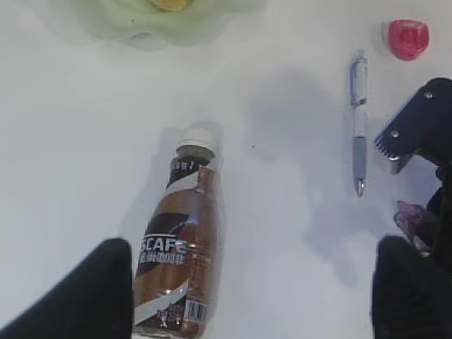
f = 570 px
- Swinging the camera left or right would put the pink sharpener farther from the centre of view. Which is it?
- Left.
- If the image were spun half a turn in its own plane, would the pink sharpener lie to the left or right of the coffee?
- Left.
- If the photo were read like a map with north at the top, which of the coffee or the pink sharpener would be further north?
- The pink sharpener.
